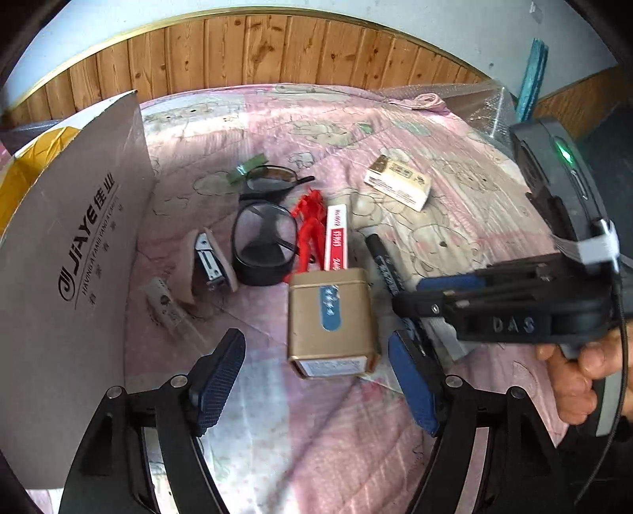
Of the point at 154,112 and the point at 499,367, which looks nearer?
the point at 499,367

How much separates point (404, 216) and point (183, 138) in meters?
0.34

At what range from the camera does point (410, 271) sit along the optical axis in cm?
20.8

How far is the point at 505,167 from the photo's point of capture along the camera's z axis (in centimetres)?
44.4

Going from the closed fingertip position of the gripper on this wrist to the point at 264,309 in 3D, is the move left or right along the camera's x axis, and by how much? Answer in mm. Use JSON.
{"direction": "left", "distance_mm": 37}

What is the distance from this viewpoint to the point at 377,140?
360 millimetres

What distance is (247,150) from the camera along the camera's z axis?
11.27 inches

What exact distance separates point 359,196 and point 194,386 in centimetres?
24.1

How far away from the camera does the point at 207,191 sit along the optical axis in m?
0.23

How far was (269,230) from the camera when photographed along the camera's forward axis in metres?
0.21

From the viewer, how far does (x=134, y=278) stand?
0.16 metres

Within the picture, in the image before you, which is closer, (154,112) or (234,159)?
(234,159)

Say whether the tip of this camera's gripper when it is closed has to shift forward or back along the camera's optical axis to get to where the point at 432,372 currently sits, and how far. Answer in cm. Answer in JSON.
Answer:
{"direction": "back", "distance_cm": 5.3}

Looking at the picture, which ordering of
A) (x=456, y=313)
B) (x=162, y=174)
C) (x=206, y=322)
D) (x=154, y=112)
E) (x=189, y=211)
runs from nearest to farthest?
(x=456, y=313)
(x=206, y=322)
(x=189, y=211)
(x=162, y=174)
(x=154, y=112)

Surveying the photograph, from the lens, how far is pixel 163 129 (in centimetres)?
31.7

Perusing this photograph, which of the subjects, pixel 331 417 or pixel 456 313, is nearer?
pixel 456 313

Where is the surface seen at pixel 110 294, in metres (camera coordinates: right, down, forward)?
(-0.148, 0.019, 0.128)

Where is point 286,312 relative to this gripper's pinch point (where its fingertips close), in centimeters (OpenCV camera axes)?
(-2.1, -0.4, 4.0)

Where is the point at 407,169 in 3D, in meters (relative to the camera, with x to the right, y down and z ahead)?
(0.113, -0.123, 0.268)

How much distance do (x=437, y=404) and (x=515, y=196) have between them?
529mm

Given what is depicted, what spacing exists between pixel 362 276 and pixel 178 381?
0.10 m

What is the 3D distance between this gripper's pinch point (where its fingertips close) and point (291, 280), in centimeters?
3.2

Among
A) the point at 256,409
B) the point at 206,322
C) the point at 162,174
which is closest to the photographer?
the point at 256,409

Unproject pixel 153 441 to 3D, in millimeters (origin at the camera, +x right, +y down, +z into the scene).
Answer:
(-106, 112, 100)

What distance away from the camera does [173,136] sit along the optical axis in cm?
30.2

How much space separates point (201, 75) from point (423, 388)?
0.65 m

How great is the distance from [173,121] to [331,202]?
36.3 cm
